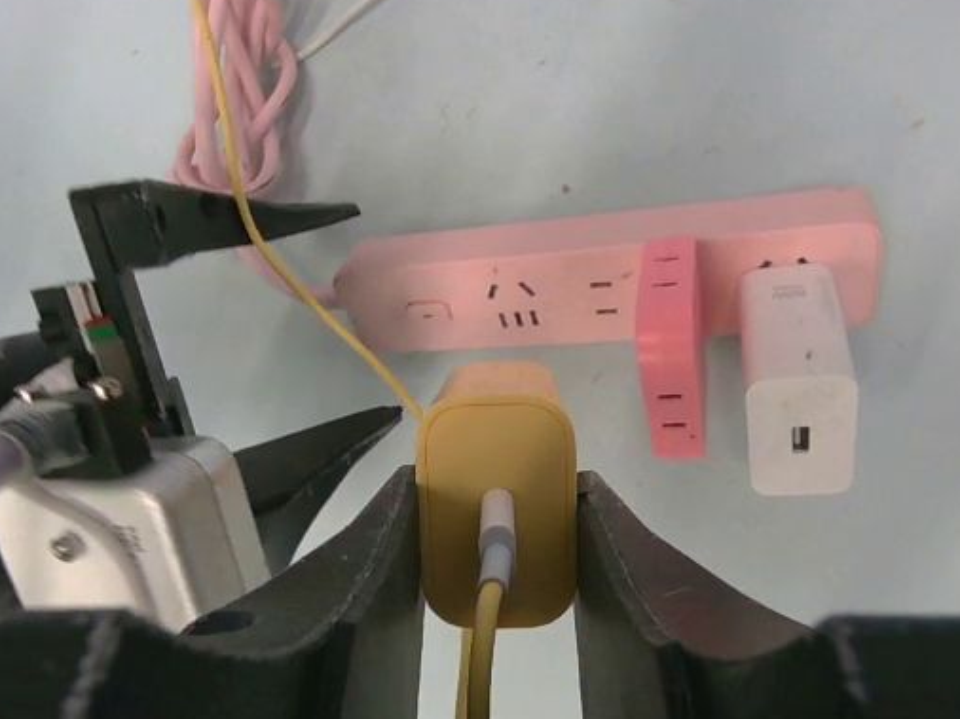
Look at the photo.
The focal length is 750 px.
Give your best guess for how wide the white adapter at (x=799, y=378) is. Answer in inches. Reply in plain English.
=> Around 1.2in across.
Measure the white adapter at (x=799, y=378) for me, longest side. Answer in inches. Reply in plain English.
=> It's 2.9in long.
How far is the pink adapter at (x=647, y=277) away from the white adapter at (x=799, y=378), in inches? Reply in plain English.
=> About 2.1in apart.
